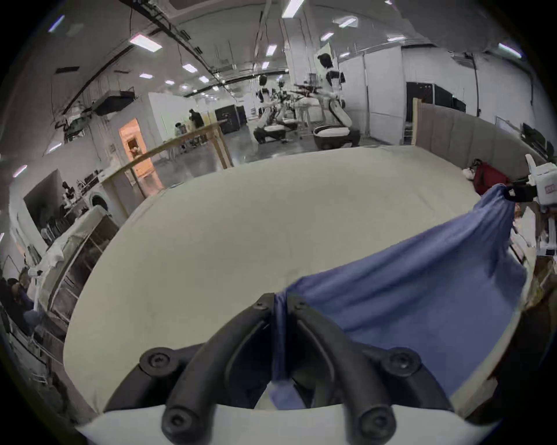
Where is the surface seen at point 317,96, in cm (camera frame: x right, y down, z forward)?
(56.3, -183.6, 189.3)

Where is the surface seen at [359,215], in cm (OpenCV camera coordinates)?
(21.1, -2.0, 40.2)

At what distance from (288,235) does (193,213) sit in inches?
15.31

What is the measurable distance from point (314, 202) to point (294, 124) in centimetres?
453.5

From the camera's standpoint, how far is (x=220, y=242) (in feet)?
1.345

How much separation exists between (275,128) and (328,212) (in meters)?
3.409

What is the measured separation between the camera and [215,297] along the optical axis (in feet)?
0.936

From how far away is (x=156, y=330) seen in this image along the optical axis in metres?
0.228

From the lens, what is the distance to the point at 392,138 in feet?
7.083

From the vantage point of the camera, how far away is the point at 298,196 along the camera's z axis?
1.720 feet

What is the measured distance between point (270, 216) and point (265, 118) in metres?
3.497

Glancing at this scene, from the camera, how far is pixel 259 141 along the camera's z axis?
3.321 meters

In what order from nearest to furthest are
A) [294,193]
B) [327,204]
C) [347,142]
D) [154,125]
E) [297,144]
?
[327,204], [294,193], [347,142], [297,144], [154,125]

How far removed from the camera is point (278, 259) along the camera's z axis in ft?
1.107

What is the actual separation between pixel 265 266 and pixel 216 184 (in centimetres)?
56.2

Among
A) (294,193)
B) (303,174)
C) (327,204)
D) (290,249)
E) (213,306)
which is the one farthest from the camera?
(303,174)

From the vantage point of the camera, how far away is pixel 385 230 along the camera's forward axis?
1.125 feet

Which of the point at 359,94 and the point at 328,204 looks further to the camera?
the point at 359,94

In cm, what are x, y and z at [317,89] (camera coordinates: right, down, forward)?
(51.2, -175.1, 166.0)

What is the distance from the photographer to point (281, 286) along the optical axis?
0.942 feet

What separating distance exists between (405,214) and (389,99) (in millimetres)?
2866

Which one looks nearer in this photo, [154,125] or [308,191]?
[308,191]

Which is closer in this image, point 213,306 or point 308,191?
point 213,306
